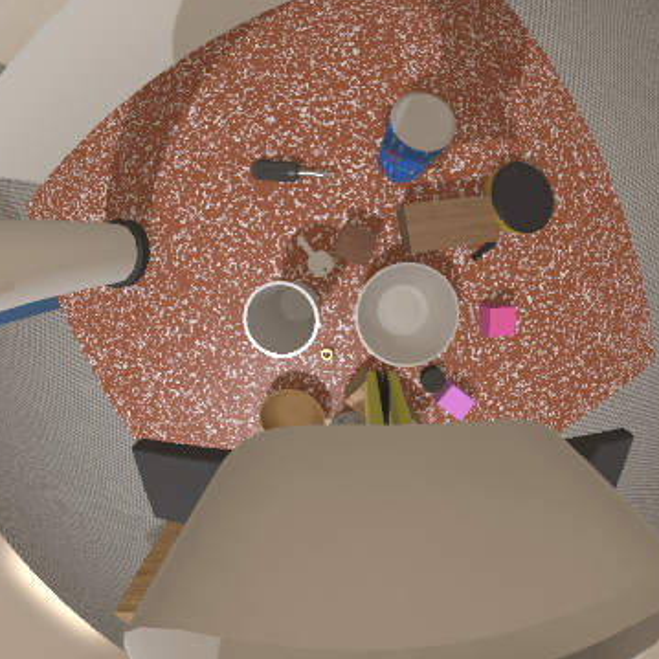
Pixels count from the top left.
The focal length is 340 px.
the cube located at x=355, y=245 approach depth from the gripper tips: 22.5 centimeters
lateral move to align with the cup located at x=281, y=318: left: 9.3 centimeters
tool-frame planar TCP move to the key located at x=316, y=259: left: 5.4 centimeters; up: 5.0 centimeters
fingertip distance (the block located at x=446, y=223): 24.2 centimeters
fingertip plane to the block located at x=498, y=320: 23.1 centimeters
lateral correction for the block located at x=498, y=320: right
